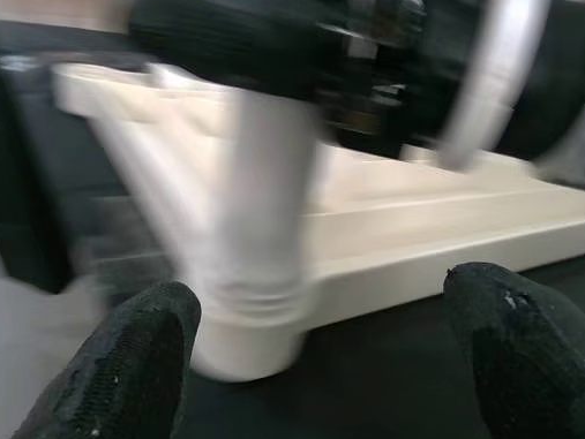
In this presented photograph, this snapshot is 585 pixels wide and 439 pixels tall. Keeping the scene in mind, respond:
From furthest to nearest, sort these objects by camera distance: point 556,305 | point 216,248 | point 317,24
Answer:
point 216,248 > point 317,24 > point 556,305

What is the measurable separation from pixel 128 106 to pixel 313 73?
0.926 feet

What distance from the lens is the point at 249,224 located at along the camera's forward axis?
168 millimetres

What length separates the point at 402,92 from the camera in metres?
0.115

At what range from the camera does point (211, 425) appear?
0.604 feet

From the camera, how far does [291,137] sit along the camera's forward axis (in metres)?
0.143

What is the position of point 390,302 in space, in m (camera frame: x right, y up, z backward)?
(0.055, -0.047, -0.258)

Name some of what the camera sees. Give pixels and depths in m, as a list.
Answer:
- socket (253,264): 0.179 m

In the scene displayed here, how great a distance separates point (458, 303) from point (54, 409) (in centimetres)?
7.1

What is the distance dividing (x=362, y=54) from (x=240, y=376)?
0.487 feet

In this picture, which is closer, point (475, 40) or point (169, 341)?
point (169, 341)

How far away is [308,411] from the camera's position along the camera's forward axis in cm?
19.9

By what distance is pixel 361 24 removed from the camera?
0.109 m

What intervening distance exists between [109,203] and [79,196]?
2.0cm

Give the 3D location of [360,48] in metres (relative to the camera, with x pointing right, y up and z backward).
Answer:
(0.016, 0.041, -0.112)

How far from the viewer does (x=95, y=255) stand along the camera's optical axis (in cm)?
25.9

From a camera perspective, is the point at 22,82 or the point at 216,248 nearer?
the point at 216,248

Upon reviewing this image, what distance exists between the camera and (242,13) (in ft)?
0.350
